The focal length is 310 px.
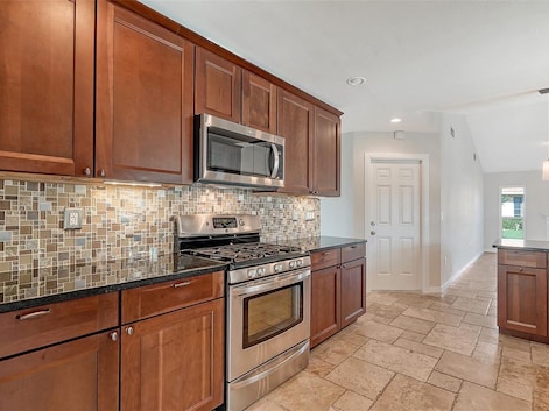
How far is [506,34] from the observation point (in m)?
1.83

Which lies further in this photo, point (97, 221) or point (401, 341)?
point (401, 341)

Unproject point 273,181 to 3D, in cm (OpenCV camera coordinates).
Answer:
(1, -20, 247)

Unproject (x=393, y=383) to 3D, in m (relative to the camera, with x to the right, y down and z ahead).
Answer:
(0.88, 1.30, 2.14)

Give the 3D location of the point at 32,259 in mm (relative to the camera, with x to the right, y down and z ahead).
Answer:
(-1239, 278, 1762)

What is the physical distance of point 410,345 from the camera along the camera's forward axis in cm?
270

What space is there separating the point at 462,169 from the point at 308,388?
5.06 meters

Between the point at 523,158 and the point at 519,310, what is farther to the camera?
the point at 523,158

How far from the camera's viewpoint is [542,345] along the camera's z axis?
254 cm

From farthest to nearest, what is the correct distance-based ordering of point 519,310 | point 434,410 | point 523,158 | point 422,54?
point 523,158 → point 519,310 → point 422,54 → point 434,410

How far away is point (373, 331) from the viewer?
3.06 m

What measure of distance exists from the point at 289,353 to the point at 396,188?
10.4ft

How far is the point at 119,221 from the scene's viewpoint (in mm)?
2061

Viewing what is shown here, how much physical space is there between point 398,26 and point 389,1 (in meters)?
0.24

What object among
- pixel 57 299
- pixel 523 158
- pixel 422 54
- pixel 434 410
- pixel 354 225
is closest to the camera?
pixel 57 299

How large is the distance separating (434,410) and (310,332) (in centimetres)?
104

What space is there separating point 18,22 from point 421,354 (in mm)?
3338

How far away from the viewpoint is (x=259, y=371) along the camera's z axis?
2050 mm

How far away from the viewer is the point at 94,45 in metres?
1.66

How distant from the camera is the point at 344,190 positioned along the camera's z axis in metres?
4.60

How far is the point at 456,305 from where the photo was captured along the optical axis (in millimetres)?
3714

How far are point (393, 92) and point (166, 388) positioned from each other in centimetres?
299

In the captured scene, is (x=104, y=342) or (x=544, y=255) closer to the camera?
(x=104, y=342)
